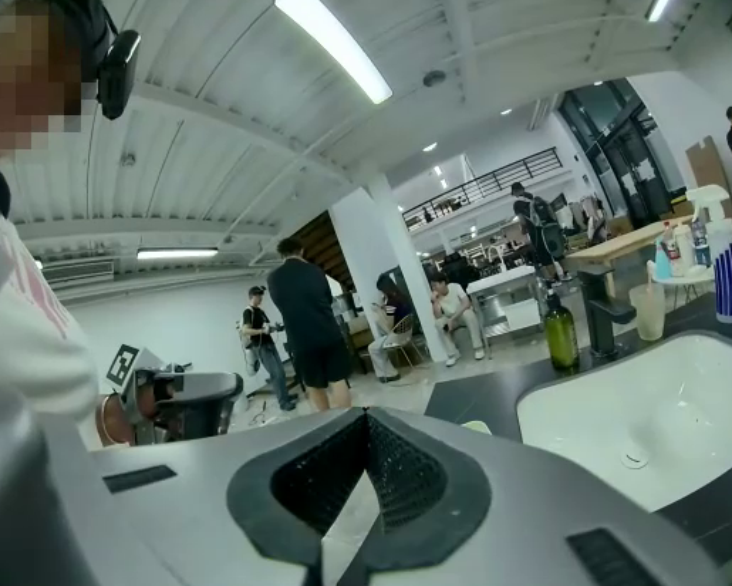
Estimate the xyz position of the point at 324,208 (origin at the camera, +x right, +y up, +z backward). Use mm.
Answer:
(-638, 1319, -3212)

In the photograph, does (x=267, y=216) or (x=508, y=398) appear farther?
(x=267, y=216)

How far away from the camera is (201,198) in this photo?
2152 mm

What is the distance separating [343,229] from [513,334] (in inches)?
108.60

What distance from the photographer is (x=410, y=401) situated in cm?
181.7

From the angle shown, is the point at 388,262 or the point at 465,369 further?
the point at 388,262

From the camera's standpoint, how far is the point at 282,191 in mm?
2787

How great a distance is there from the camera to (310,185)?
2909 mm

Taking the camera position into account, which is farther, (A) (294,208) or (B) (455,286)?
(A) (294,208)

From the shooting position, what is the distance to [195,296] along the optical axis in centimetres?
361.2

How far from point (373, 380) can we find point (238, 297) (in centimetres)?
350.8

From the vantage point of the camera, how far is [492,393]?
375 mm

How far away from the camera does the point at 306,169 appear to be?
2.530 metres

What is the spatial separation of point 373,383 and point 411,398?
0.796 meters

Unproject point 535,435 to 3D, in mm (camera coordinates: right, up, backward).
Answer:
(239, -199, -220)

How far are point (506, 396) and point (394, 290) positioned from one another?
1975 millimetres

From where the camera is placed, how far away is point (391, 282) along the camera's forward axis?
2.338m
